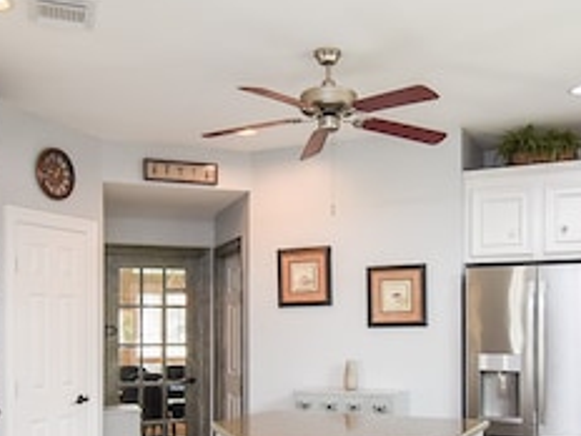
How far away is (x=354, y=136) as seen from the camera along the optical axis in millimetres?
4817

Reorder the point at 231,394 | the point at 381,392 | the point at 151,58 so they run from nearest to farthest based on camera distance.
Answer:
the point at 151,58
the point at 381,392
the point at 231,394

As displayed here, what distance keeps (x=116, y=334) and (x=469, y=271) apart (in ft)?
10.0

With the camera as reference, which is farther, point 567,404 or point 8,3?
point 567,404

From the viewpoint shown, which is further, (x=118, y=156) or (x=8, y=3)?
(x=118, y=156)

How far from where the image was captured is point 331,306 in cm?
481

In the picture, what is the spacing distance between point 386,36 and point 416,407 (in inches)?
95.3

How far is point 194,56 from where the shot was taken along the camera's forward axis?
351 cm

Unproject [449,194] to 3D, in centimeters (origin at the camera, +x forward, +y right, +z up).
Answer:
(463, 104, 13)

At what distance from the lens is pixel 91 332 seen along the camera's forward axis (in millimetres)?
4528

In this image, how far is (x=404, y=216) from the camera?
186 inches

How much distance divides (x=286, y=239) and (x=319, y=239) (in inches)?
9.5

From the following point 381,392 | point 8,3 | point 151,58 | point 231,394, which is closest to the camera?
point 8,3

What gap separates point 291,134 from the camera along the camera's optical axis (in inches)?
188

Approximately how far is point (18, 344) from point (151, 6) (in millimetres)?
2108

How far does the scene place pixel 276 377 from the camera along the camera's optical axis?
4876mm

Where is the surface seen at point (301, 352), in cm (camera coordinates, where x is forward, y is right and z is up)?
(485, 9, -95)

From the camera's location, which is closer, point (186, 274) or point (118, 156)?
point (118, 156)

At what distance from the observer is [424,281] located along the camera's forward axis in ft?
15.1

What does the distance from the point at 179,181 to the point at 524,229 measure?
91.4 inches

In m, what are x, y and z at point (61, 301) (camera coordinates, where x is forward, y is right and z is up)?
(4.37, -1.39, -0.53)

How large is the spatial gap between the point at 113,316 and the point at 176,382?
0.78 metres

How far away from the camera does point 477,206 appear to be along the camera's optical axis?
454 cm
